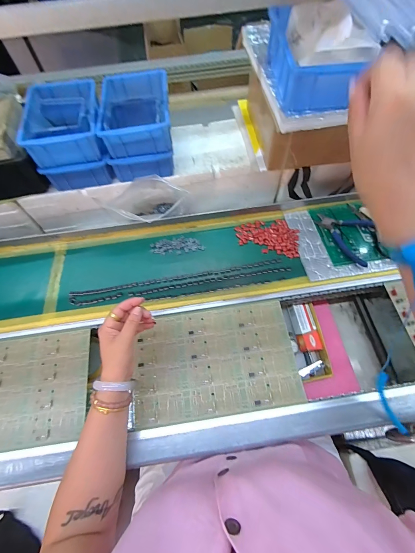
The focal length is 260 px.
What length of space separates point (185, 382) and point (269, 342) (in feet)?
0.543

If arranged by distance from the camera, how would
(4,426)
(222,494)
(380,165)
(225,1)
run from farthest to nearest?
(4,426)
(225,1)
(222,494)
(380,165)

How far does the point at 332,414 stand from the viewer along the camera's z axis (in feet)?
1.365

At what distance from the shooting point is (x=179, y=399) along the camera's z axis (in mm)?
444

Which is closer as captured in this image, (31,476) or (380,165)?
(380,165)

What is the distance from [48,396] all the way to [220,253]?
1.348 feet

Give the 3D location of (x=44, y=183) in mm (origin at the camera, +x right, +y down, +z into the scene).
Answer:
(-345, -196, 548)

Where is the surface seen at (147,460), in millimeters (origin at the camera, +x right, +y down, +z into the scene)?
(-92, 283, 398)

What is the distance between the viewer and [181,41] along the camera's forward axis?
170.0cm

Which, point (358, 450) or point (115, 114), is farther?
point (358, 450)

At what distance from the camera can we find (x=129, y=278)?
21.06 inches

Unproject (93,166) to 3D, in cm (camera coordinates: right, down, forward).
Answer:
(-22.4, -21.6, 51.0)

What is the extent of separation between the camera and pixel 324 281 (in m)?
0.514

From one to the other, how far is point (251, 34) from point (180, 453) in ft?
2.503

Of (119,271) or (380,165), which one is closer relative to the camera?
(380,165)

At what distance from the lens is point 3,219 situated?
588 millimetres

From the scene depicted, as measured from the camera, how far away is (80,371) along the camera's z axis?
18.55 inches

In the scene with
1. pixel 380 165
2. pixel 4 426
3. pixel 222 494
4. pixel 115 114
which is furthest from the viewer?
pixel 115 114

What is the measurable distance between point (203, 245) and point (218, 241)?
33 millimetres

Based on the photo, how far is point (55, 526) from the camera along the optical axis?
32.5cm

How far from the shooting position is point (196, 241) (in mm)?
573

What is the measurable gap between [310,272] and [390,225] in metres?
0.320

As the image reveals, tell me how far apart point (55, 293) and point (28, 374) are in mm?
155
